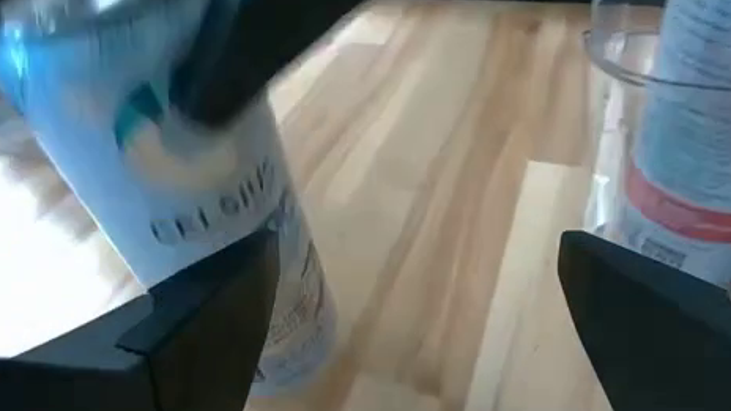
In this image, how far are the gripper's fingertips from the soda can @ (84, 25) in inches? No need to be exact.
around 3 inches
